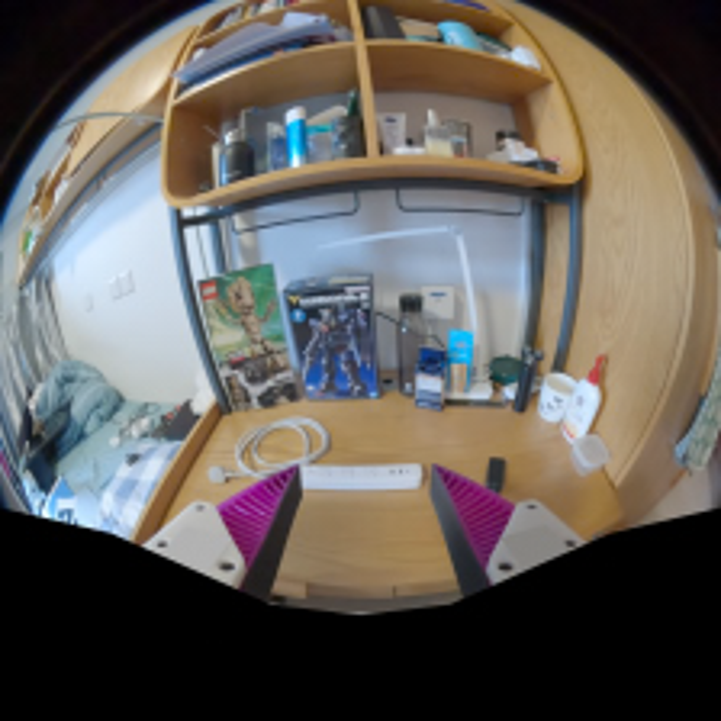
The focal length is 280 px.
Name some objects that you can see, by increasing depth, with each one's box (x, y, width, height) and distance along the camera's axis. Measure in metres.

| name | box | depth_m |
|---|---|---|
| blue spray can | [286, 106, 23, 61] | 0.373 |
| black cylindrical bottle | [219, 113, 35, 70] | 0.386 |
| black remote control | [486, 457, 19, 35] | 0.426 |
| white spray bottle | [560, 354, 45, 90] | 0.430 |
| white power strip | [299, 464, 123, 25] | 0.476 |
| white mug | [538, 373, 38, 49] | 0.515 |
| blue small box | [447, 328, 26, 65] | 0.611 |
| blue robot model box | [283, 274, 97, 125] | 0.621 |
| blue small box | [415, 348, 32, 64] | 0.627 |
| white desk lamp | [319, 225, 173, 174] | 0.674 |

